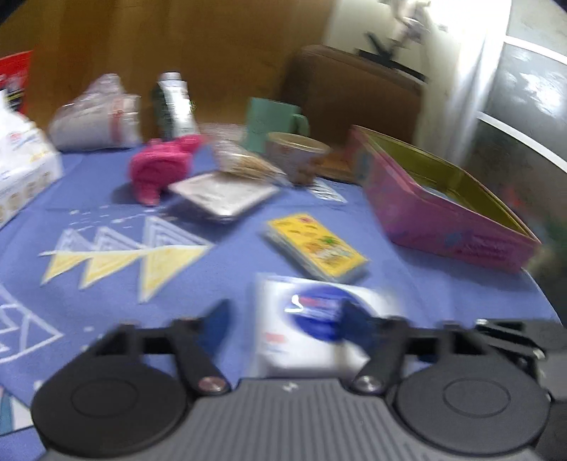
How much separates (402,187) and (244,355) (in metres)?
0.229

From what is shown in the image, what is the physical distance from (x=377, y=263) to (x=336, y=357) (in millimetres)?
134

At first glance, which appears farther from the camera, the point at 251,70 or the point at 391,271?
the point at 251,70

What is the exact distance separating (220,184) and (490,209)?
50.3cm

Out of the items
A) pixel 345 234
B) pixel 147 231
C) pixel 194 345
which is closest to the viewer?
pixel 194 345

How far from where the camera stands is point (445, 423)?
41 mm

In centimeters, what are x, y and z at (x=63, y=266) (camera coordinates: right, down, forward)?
(-16.4, 1.6, 13.9)

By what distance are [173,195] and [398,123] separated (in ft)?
1.709

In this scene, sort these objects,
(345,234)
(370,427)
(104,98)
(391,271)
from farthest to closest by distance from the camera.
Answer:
1. (104,98)
2. (345,234)
3. (391,271)
4. (370,427)

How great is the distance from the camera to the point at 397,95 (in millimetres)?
485

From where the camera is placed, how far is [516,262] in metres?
0.294

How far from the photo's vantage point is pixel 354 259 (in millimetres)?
214

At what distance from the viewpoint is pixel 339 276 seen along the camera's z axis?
194 mm

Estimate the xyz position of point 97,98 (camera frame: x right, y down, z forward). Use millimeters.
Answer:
(-303, -230, 287)

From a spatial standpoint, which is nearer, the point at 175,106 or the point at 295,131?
the point at 175,106

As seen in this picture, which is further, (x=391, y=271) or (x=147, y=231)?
(x=391, y=271)

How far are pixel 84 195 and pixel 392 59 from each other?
62.5 cm

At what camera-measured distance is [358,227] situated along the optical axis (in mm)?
281

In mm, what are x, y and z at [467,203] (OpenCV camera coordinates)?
(399, -92, 490)

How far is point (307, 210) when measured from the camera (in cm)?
28.1

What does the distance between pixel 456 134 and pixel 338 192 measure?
530 millimetres

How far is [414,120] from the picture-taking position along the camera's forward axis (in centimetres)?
53.8

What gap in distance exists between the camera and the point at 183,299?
0.155m
